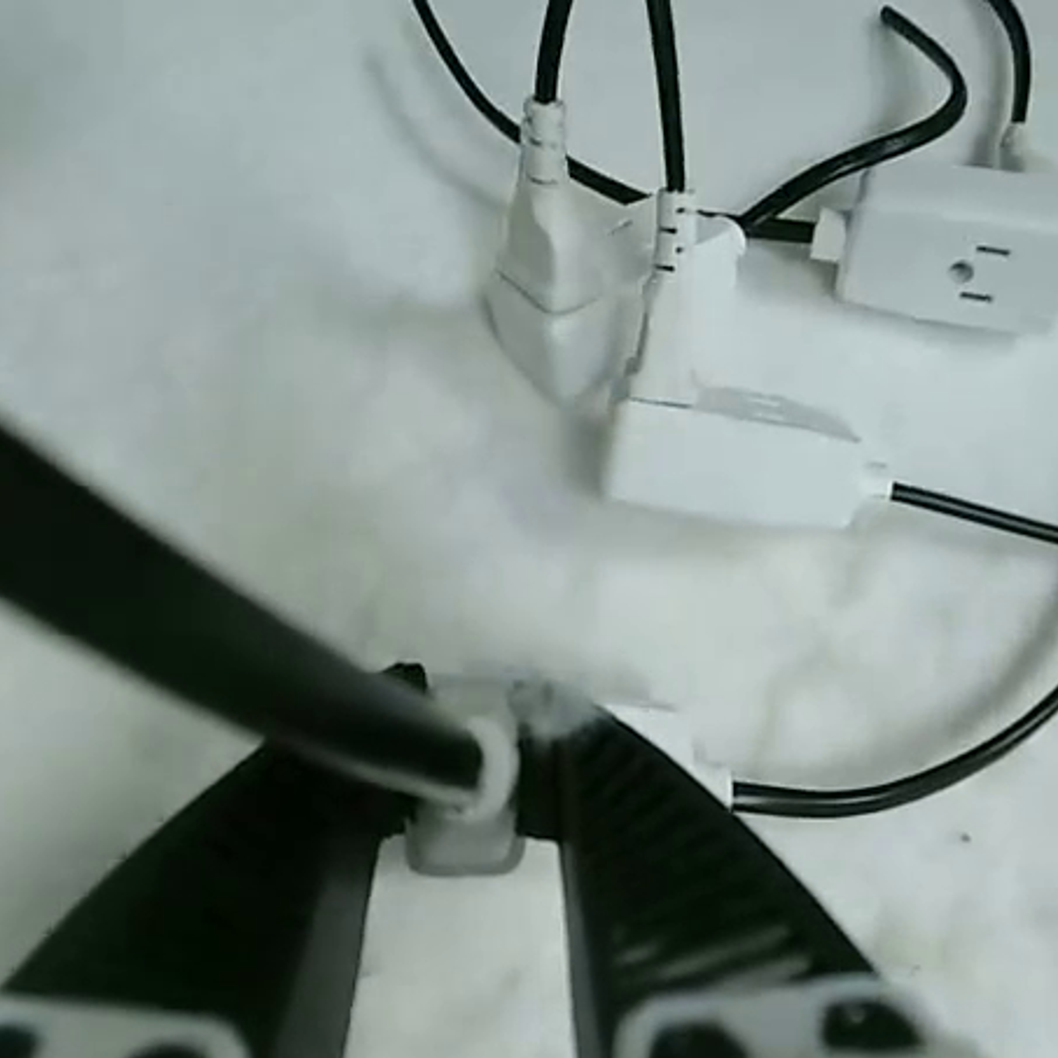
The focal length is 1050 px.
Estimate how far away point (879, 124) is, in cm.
27.6
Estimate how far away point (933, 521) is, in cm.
22.4
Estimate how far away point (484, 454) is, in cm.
23.0
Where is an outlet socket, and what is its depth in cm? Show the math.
Pixel: (968, 246)
Endpoints: (954, 325), (975, 168)
Size in pixels = √((975 − 954)² + (325 − 168)²) = 158 px
Real size ≈ 3.3 cm
Depth = focal length × real size ÷ size in pixels = 1050 × 3.3 ÷ 158 = 21.9 cm
